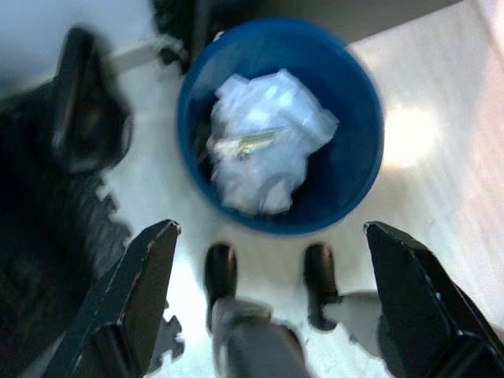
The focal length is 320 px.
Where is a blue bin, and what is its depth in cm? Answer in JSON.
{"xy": [260, 47], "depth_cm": 47.4}
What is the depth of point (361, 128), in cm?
49.8
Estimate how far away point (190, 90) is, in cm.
41.0
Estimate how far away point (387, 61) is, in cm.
79.1
